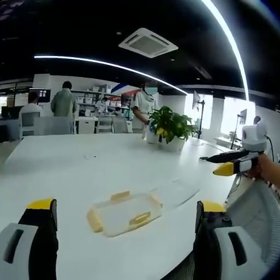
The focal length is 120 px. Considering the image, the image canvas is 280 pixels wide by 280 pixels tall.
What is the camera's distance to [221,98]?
14.845 feet

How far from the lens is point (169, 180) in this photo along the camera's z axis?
1.608 ft

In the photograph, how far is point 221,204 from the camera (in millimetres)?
338

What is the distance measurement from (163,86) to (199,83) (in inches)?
85.32

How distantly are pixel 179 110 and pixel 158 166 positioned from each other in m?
6.497

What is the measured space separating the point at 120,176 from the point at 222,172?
367mm

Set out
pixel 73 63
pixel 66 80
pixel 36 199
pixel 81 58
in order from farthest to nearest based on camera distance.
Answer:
1. pixel 66 80
2. pixel 73 63
3. pixel 81 58
4. pixel 36 199

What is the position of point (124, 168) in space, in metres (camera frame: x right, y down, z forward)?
(-0.072, 0.129, 0.549)

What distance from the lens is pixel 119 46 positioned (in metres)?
2.402

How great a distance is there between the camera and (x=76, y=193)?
0.311 meters

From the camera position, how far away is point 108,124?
3001mm

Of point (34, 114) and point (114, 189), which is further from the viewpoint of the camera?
point (34, 114)

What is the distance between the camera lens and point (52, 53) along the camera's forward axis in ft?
8.314

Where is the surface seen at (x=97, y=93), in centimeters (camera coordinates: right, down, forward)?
(-218.9, -245.0, 586.7)

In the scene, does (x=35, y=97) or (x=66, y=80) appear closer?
(x=35, y=97)

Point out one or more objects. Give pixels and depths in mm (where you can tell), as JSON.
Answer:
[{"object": "white table", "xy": [59, 169], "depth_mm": 423}, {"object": "stand", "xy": [201, 118], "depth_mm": 2181}, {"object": "potted plant", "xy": [170, 124], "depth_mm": 875}, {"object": "clear plastic food container", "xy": [122, 213]}]

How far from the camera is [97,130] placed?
3.147 m

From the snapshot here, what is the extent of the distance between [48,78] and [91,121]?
3.870 m
